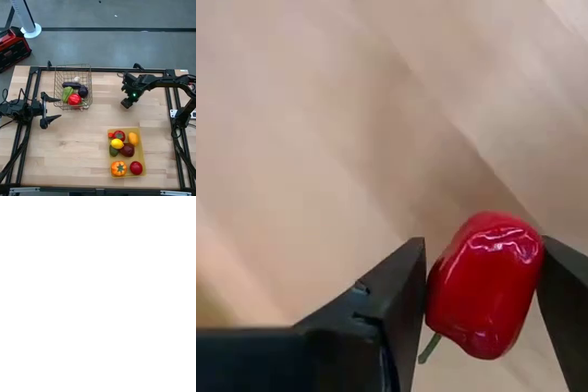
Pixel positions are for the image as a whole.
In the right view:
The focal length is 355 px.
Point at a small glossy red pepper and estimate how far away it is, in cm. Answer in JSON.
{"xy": [486, 277], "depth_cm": 9.1}
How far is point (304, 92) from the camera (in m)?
0.155
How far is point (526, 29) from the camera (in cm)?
11.7
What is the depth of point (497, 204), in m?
0.135
